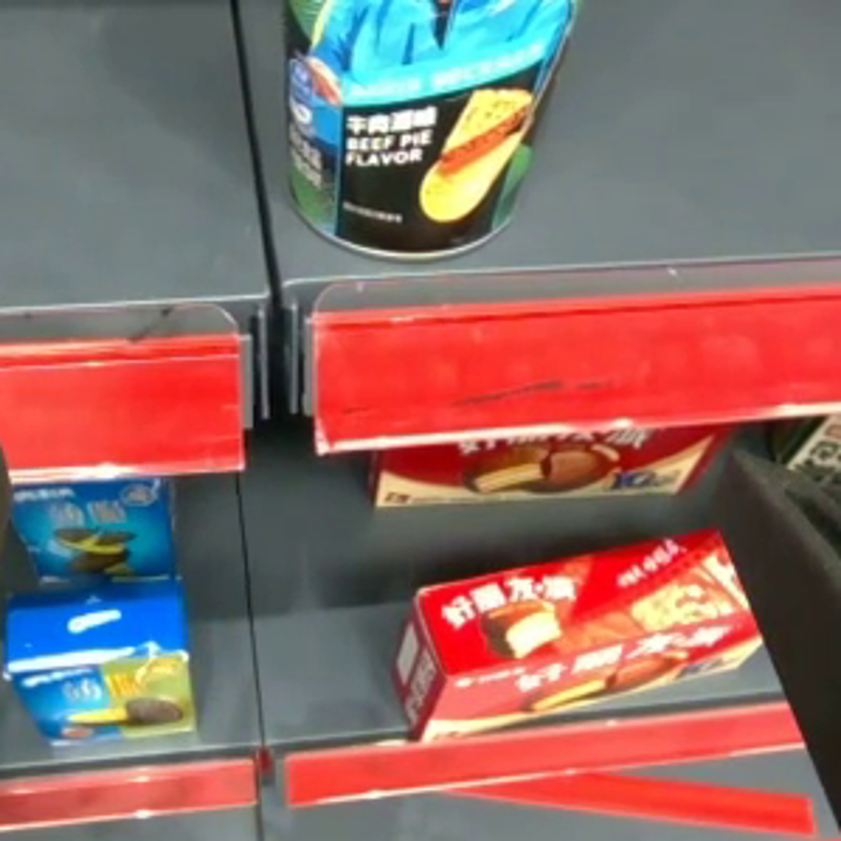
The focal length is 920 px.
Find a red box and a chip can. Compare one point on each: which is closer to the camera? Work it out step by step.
Red box: at (547, 637), depth ≈ 52.1 cm
Chip can: at (414, 71), depth ≈ 20.6 cm
Comparison: 20.6 < 52.1
Answer: chip can
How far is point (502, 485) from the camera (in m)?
0.677
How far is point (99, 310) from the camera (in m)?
0.239
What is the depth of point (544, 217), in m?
0.257
